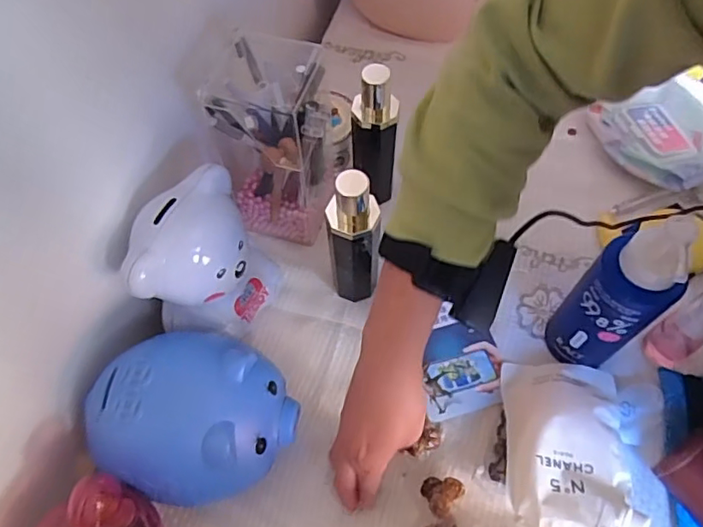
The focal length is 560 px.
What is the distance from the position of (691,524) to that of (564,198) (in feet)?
1.13

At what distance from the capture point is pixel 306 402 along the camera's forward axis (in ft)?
1.80

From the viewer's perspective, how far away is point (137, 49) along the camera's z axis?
98.3 cm

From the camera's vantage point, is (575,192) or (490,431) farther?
(575,192)

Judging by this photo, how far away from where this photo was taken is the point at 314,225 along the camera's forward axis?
0.61 m

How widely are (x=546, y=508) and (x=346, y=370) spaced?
21.4 centimetres

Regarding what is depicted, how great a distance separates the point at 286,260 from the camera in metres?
0.62

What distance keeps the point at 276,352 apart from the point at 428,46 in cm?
48.8

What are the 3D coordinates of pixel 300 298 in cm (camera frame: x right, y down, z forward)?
(-5.4, 3.7, 59.8)

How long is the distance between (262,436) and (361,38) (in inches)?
22.33

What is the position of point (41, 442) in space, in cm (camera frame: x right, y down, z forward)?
(-24.8, 14.3, 45.0)

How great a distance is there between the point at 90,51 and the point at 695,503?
1.07 metres

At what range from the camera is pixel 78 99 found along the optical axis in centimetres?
103.4

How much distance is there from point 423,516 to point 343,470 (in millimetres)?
92

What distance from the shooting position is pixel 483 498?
0.49 m

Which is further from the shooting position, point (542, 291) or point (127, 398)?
point (542, 291)

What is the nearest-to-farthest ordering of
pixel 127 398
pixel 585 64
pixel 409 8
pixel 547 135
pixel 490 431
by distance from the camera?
pixel 585 64 < pixel 547 135 < pixel 127 398 < pixel 490 431 < pixel 409 8

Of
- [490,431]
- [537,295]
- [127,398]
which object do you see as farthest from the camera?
[537,295]

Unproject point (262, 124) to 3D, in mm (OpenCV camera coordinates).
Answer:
(-87, -136, 550)

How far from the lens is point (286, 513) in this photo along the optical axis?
19.79 inches

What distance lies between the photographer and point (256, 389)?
1.482 ft

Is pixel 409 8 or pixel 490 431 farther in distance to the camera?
pixel 409 8

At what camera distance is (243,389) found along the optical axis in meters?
0.45
